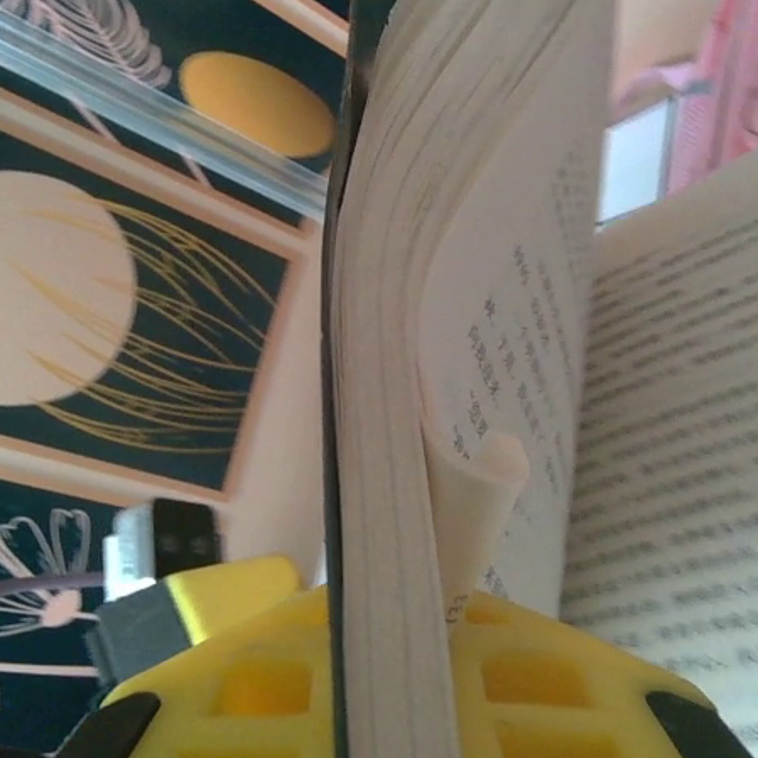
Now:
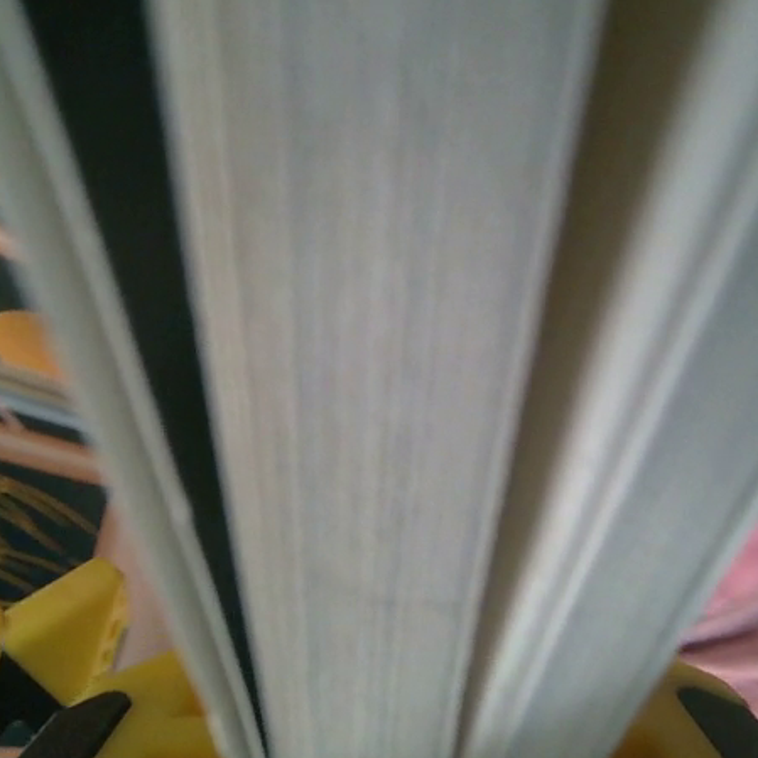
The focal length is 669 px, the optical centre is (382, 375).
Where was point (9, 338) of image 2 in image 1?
[206, 86]
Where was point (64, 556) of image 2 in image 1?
[245, 323]
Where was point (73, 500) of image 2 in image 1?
[253, 267]
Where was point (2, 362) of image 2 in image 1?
[195, 110]
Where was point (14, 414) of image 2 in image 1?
[202, 169]
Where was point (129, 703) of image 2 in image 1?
on the gripper
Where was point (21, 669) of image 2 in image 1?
hidden
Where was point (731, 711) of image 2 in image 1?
on the gripper
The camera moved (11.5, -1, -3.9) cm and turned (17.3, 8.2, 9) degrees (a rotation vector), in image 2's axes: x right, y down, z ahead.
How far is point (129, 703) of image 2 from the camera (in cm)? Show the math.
Same point in image 1: it moves with the camera, so can't triangulate
Depth by eye ~ 6.2 cm
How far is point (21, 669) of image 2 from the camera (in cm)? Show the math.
Same point in image 1: hidden, so can't triangulate
Depth by eye ~ 27.3 cm
